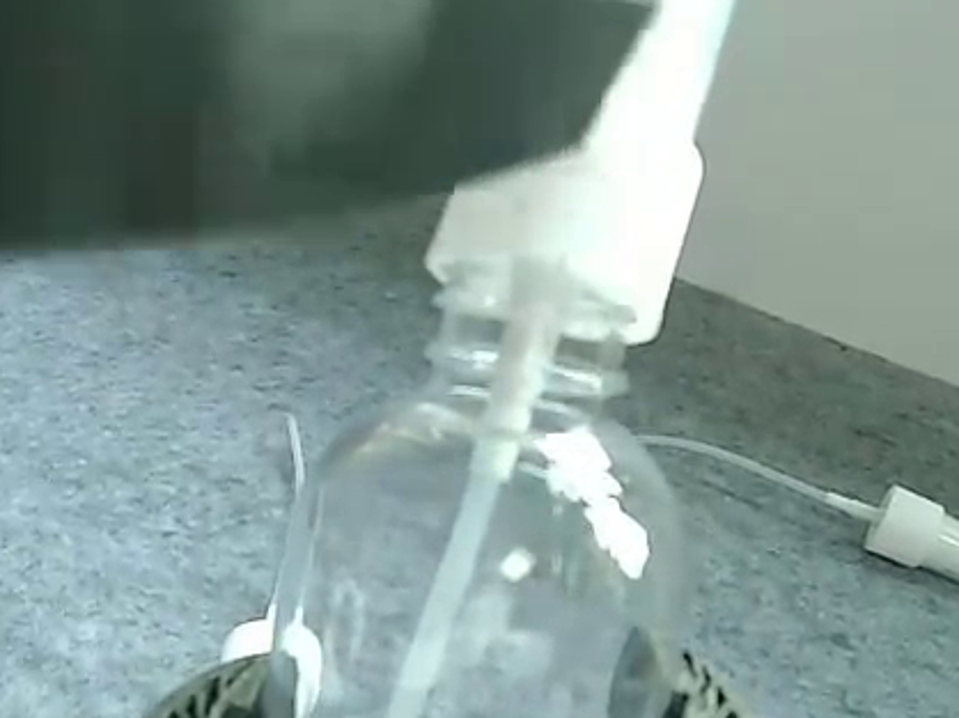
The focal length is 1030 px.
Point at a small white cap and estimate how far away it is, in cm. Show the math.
Pixel: (914, 533)
Edge pixels: (930, 570), (954, 518)
Apparent size = sqrt((954 - 930)**2 + (570 - 518)**2) = 57 px
True size ~ 1.8 cm
Distance from the camera = focal length * true size / apparent size = 1030 * 1.8 / 57 = 32.5 cm
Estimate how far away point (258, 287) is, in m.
0.438
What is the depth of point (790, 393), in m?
0.420
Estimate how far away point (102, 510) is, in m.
0.312
